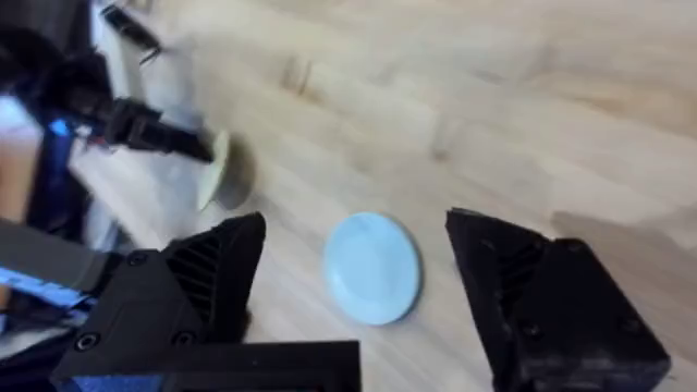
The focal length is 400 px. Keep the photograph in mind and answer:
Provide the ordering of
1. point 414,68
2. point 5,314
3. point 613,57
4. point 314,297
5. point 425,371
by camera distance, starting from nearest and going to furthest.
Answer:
point 613,57 < point 425,371 < point 414,68 < point 314,297 < point 5,314

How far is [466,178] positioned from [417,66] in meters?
0.124

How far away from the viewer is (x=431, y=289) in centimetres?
37.5

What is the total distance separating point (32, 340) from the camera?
4.614 ft

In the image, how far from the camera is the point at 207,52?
59.9 centimetres

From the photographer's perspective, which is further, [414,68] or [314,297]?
[314,297]

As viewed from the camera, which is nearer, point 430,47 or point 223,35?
point 430,47

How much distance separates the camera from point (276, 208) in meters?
0.500

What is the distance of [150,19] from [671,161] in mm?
767

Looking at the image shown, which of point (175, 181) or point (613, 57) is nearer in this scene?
point (613, 57)

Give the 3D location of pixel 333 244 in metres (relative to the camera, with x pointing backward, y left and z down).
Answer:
(-0.439, 0.021, 0.060)

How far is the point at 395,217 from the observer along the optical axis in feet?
1.318

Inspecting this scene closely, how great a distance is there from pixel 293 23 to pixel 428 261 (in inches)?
13.29

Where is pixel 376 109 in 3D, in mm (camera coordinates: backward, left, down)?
(-422, -24, -86)

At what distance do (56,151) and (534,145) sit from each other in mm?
1344

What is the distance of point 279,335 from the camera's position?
19.26 inches

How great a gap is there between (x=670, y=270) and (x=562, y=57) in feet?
0.585

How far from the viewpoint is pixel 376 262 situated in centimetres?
40.5

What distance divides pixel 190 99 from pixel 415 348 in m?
0.490

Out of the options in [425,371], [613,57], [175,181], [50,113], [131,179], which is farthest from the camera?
[131,179]

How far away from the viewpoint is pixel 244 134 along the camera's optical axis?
0.542 metres

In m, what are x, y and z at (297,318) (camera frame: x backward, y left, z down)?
(-0.471, 0.065, 0.152)

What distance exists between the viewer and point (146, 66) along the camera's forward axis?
699mm
